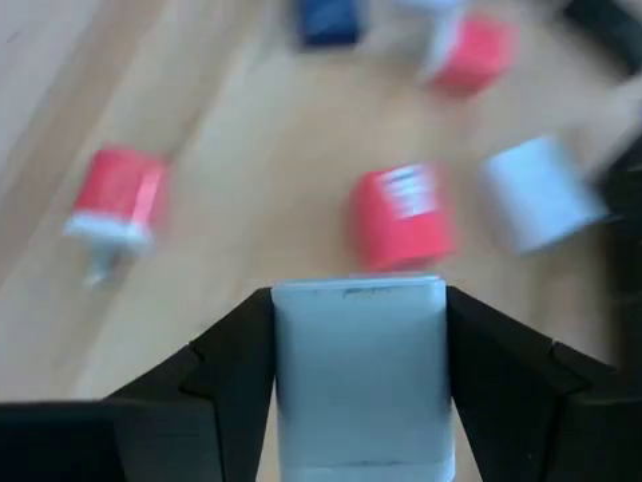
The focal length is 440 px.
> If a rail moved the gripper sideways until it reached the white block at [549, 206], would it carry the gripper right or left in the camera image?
right
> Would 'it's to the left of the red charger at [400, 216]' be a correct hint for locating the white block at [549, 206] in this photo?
no
